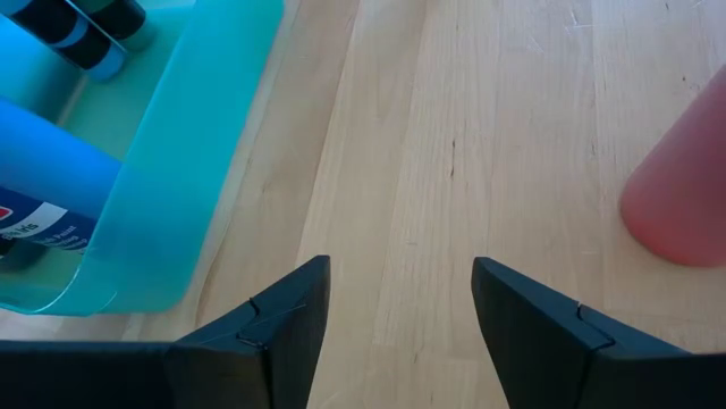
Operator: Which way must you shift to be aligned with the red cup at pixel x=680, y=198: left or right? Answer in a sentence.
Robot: For alignment with the red cup at pixel x=680, y=198, the direction of travel is right.
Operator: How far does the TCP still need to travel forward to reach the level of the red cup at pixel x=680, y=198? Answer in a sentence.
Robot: The gripper's remaining advance to be level with the red cup at pixel x=680, y=198 is 2.0 cm.
